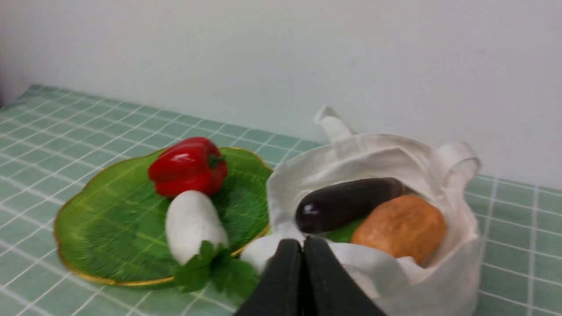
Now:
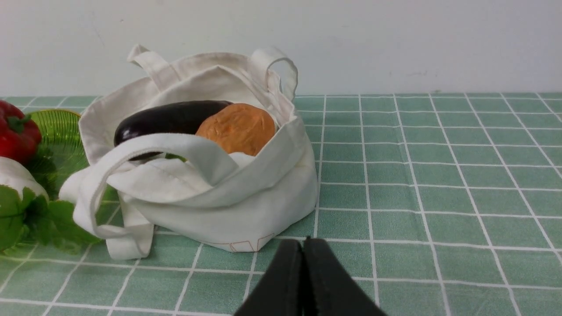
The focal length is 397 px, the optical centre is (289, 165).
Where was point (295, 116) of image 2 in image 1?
[475, 235]
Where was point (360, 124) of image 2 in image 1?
[532, 226]
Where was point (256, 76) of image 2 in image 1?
[437, 169]
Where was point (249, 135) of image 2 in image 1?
[420, 237]
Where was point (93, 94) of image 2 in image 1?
[272, 130]
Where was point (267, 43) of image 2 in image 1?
[444, 117]
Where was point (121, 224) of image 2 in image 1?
hidden
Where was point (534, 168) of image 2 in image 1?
out of view
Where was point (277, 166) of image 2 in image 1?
[446, 284]
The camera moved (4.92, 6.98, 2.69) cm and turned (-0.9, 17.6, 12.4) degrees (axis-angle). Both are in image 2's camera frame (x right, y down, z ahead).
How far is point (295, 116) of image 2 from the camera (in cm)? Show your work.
Match in image 1: (475, 235)
Lens distortion: small
With the camera's turn undone = (475, 235) rotated by (0.9, -17.6, -12.4) degrees = (351, 197)
Disparity in y = 197 - 116 = 81 px
Pixels from centre = 197 - 165 = 32 px
Depth = (focal length × move down - pixels from centre × move ahead) / disparity = (397 × 6.98 - 32 × 2.69) / 81 = (2771.06 - 86.08) / 81 = 2684.98 / 81 = 33.1 cm
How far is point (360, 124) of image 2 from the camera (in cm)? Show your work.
Match in image 1: (532, 226)
Lens distortion: small
With the camera's turn undone = (532, 226) rotated by (0.9, -17.6, -12.4) degrees = (393, 178)
Disparity in y = 178 - 124 = 54 px
Pixels from centre = 178 - 165 = 13 px
Depth = (focal length × move down - pixels from centre × move ahead) / disparity = (397 × 6.98 - 13 × 2.69) / 54 = (2771.06 - 34.97) / 54 = 2736.09 / 54 = 50.7 cm
